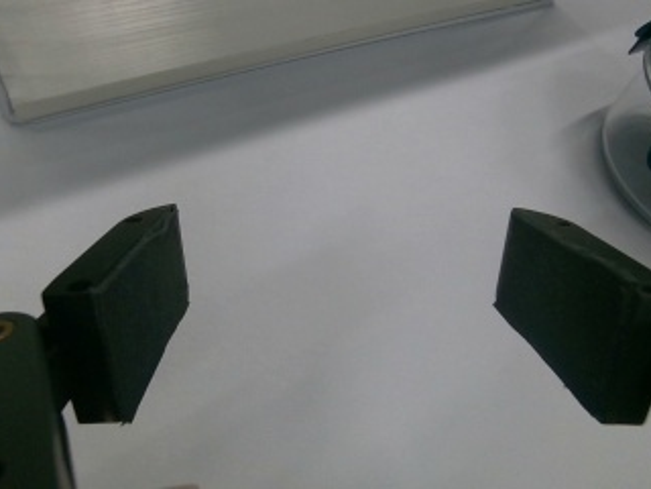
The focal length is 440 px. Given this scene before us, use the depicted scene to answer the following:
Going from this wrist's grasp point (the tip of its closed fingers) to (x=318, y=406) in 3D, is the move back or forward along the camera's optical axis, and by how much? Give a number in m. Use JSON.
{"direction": "forward", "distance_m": 0.061}

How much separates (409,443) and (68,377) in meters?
0.13

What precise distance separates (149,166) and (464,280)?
0.16 metres

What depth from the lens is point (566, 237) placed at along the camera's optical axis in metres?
0.09

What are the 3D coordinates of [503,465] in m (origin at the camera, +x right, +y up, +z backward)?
(0.069, -0.086, -0.173)

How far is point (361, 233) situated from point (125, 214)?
0.11 m

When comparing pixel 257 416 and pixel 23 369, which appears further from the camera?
pixel 257 416

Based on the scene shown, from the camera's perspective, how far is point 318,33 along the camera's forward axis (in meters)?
0.26

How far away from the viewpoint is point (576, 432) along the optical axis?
18.7 centimetres

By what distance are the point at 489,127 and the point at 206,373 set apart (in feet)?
0.71

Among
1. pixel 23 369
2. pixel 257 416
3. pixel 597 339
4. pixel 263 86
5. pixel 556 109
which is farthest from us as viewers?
pixel 556 109

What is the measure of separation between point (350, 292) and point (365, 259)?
0.73 inches

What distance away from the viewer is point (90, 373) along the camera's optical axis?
0.241 ft

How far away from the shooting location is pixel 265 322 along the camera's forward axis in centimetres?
18.1

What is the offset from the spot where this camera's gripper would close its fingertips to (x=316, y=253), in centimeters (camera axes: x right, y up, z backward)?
(-0.6, -0.9, -9.4)

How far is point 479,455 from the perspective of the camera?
17.3 centimetres

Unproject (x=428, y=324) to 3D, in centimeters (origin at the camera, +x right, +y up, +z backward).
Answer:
(4.5, -3.6, -19.7)

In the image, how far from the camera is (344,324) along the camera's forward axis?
0.19m

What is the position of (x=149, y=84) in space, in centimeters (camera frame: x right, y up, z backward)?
(-8.9, 8.1, -22.0)

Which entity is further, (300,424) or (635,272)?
(300,424)

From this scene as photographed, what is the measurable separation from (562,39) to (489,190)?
17.9 cm

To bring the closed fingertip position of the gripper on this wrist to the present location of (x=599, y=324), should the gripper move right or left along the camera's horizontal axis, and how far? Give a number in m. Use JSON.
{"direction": "right", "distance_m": 0.048}

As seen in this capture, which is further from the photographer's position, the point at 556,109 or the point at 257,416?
the point at 556,109

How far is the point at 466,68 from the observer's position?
295 millimetres

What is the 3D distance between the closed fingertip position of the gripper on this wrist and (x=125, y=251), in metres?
0.05

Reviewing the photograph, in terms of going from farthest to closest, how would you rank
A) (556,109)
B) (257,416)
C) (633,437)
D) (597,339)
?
(556,109), (633,437), (257,416), (597,339)

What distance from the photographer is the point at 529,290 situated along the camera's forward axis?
99 millimetres
